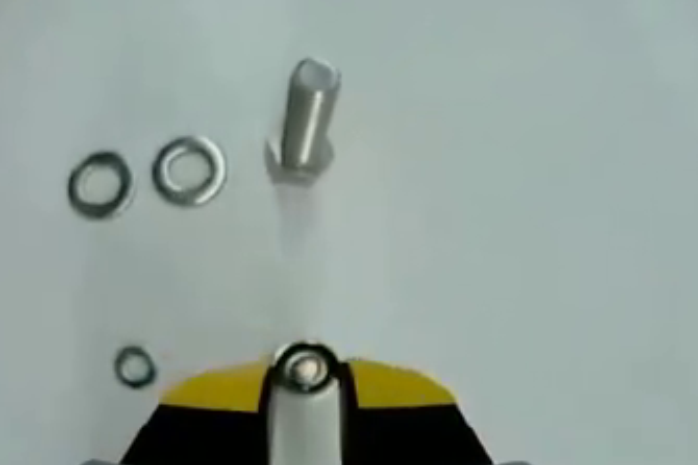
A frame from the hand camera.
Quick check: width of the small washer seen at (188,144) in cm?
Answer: Around 3.6 cm, I'd say.
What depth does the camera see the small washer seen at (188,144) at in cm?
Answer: Approximately 21.9 cm.
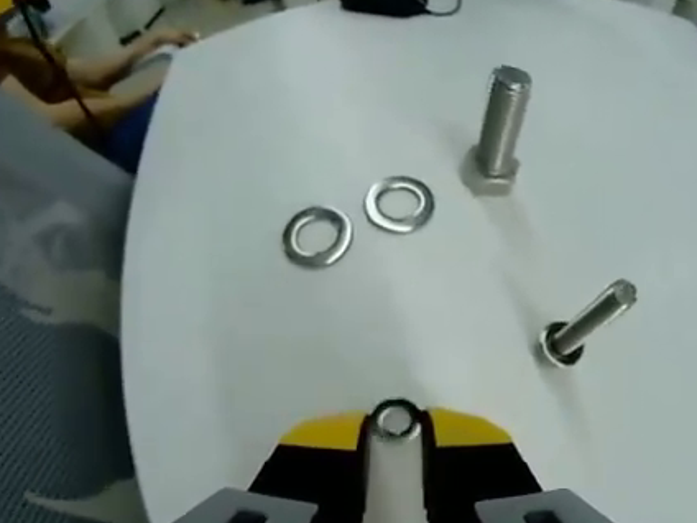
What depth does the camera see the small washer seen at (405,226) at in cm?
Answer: Approximately 17.2 cm.
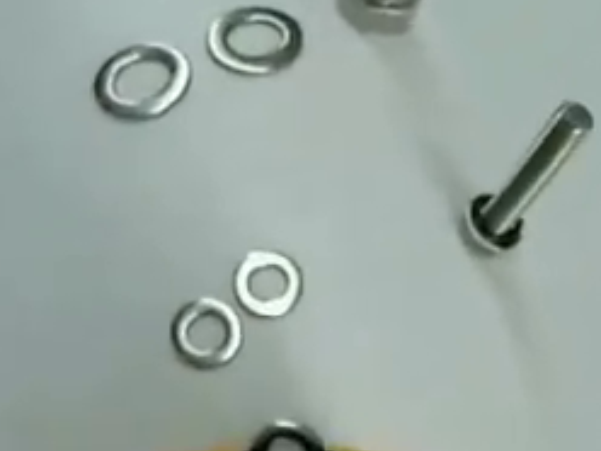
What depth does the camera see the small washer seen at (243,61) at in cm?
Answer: Approximately 18.0 cm.
